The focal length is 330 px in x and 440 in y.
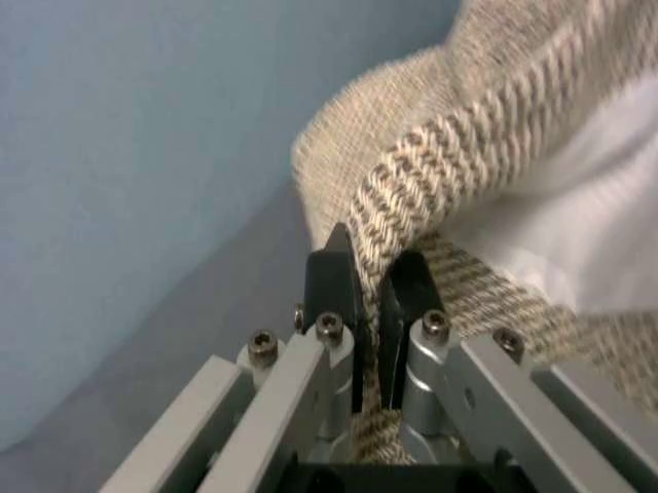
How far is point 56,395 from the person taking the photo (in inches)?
13.60

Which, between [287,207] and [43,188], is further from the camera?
[287,207]

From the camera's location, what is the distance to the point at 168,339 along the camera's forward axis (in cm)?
34.6

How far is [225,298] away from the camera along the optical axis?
34.2 centimetres

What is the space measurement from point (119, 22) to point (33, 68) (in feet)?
0.247

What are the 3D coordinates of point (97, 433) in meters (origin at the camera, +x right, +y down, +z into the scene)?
(-0.203, 0.126, 0.296)

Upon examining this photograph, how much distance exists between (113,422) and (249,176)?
0.231 meters

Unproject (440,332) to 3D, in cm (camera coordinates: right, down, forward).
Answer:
(3.1, 1.8, 9.0)

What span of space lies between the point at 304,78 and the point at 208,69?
0.115 m

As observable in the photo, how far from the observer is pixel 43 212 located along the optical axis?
30.8 centimetres

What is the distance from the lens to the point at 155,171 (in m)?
0.348

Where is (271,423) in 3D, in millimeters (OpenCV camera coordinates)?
(-10, 26, 64)

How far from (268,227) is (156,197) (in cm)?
12.6

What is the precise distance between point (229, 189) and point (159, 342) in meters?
0.147

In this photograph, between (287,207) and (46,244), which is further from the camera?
(287,207)

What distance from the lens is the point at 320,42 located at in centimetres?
41.0

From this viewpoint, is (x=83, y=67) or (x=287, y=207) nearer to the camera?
(x=83, y=67)

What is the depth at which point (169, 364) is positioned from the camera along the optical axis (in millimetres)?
311

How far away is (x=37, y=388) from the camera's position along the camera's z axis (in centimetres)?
33.6

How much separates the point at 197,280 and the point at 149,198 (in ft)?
0.289

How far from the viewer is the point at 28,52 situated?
0.918ft
